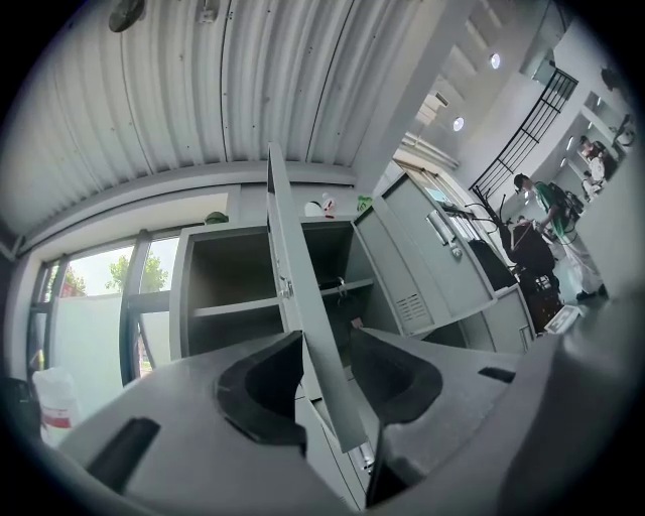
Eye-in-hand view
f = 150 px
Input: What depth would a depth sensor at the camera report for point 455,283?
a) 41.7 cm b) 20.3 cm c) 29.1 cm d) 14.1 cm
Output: c) 29.1 cm
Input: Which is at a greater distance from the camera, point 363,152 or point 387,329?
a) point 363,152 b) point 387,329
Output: a) point 363,152
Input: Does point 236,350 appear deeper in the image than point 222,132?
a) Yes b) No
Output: b) No
